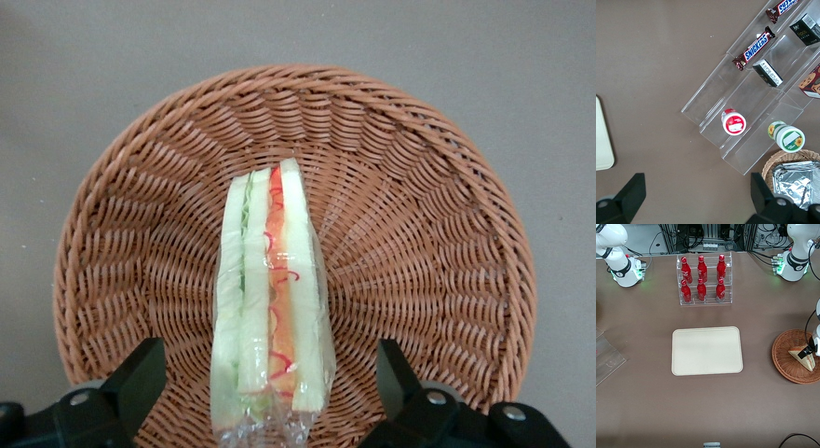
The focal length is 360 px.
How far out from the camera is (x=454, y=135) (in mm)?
202

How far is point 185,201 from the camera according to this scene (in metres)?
0.258

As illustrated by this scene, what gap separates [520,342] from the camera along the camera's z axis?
0.211m

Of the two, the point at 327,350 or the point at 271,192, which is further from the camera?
the point at 271,192

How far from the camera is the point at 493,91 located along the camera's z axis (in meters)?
0.254

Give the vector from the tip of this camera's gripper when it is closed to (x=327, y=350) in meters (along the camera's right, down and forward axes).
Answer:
(0.025, 0.005, 0.008)

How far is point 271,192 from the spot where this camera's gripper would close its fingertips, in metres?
0.089

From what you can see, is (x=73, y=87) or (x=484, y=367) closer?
(x=484, y=367)

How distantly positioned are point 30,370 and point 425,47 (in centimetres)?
38.9

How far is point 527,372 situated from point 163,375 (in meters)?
0.265

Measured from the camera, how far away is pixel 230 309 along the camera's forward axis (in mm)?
170

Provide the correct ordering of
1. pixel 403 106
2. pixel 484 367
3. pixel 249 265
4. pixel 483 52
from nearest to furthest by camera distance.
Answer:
pixel 249 265 < pixel 403 106 < pixel 484 367 < pixel 483 52

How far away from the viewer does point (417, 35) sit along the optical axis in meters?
0.253

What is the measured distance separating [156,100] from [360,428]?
0.284 meters

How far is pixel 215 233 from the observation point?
0.842 feet

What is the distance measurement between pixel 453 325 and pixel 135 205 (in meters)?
0.231

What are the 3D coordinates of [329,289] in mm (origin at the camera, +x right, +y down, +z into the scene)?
(21, 43, 257)

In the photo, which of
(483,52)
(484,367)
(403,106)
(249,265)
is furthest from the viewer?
(483,52)

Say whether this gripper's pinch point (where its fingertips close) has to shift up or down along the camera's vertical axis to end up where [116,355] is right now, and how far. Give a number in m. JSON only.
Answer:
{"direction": "down", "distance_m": 0.034}

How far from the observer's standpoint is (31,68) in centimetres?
26.4

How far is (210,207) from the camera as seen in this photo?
256 millimetres

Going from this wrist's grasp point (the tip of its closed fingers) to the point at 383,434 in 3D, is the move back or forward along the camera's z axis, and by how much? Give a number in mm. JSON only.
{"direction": "back", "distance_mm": 80}

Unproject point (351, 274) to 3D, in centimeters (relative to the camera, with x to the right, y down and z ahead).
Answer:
(3.6, 3.3, 25.7)

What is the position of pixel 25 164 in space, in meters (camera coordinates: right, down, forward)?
(-0.208, -0.048, 0.271)

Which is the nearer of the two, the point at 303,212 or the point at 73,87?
the point at 303,212

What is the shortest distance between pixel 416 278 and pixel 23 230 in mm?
298

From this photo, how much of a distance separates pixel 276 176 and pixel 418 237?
10.9 cm
